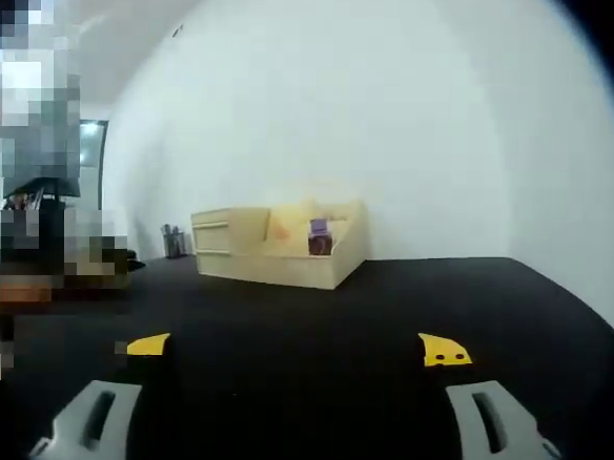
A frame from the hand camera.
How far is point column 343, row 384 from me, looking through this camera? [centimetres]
8.7

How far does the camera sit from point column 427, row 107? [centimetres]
40.2

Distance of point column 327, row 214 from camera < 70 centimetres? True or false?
True

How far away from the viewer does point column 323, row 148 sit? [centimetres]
53.7

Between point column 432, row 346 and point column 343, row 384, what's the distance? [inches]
1.9

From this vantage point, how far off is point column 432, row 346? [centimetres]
6.3

